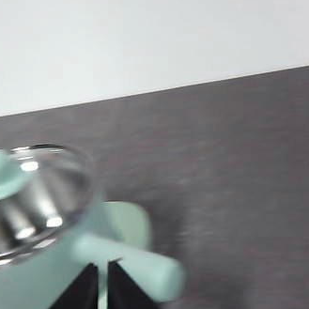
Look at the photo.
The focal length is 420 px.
how far do the fingers have to go forward to get to the steamer located at (28, 280)
Round it. Answer in a sentence.

Depth-wise, along the approach, the steamer located at (28, 280) lies in front of the fingers by 17 centimeters.

How far should the hand move laterally to line up with the steamer located at (28, 280)? Round it. Answer in a sentence.

To be in line with the steamer located at (28, 280), the fingertips should slide 6 centimeters to the left.

Need the vertical delta between the gripper's pointing axis and the steamer located at (28, 280) in end-effector coordinates. Round it. Answer in a sentence.

In the gripper frame, the vertical correction needed to align with the steamer located at (28, 280) is 12 centimeters down.

